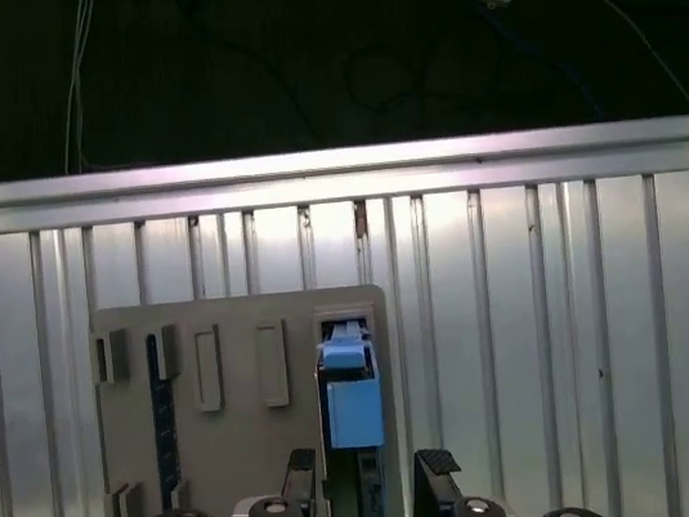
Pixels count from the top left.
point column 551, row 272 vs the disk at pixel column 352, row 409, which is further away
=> Point column 551, row 272 is more distant.
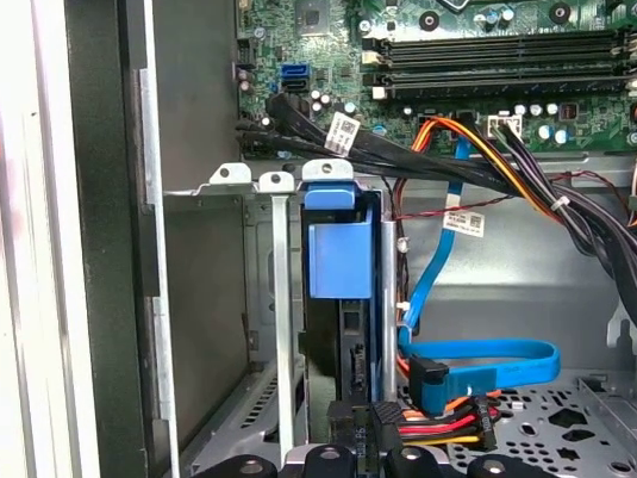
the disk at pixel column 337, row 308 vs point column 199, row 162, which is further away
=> Point column 199, row 162 is more distant.
